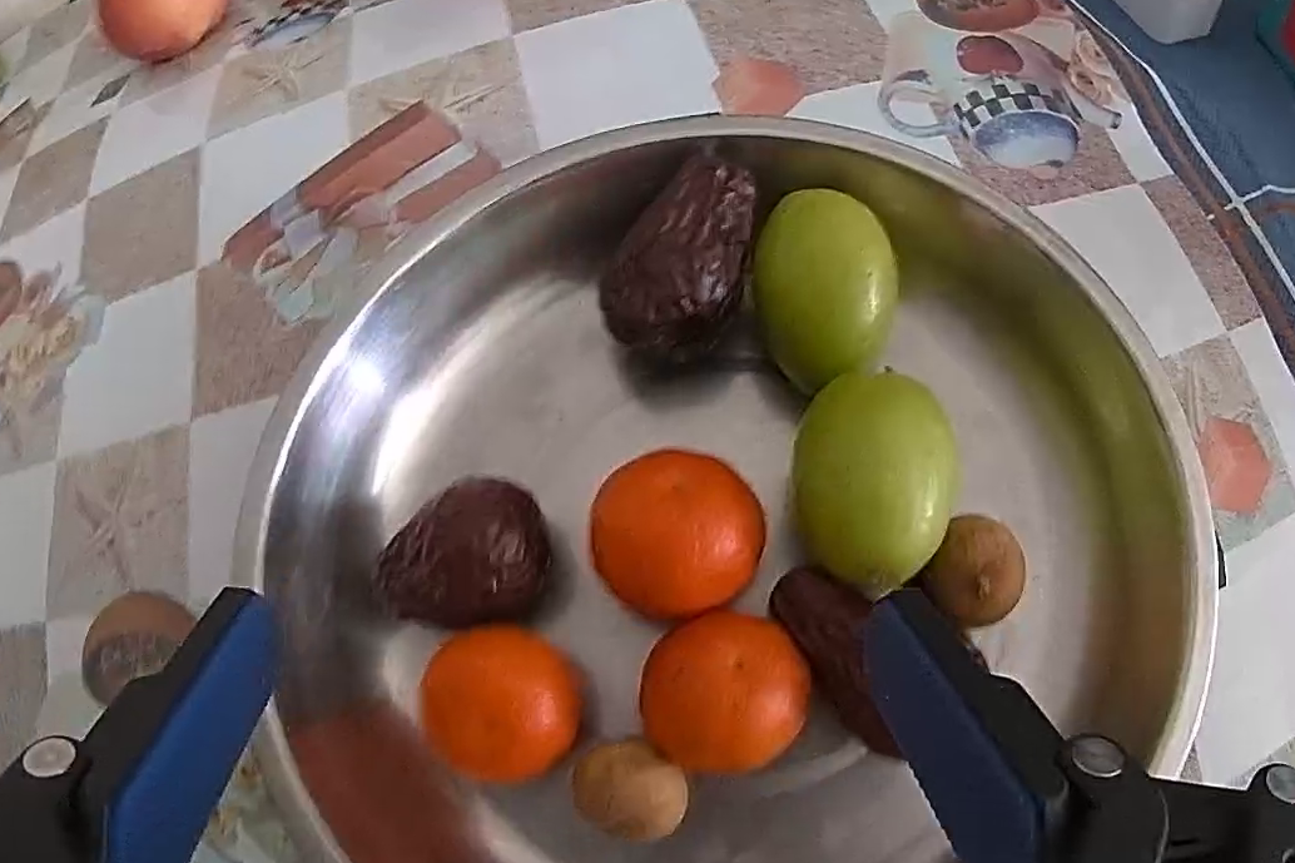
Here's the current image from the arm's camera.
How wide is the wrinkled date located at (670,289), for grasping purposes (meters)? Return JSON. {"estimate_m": 0.032}
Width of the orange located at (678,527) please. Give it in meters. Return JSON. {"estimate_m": 0.038}
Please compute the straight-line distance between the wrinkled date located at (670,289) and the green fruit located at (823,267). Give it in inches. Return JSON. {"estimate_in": 1.5}
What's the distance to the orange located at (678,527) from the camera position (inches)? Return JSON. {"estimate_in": 6.3}
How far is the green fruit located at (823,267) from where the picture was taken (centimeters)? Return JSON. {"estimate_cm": 17.9}
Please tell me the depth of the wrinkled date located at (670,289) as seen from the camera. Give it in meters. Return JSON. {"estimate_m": 0.187}
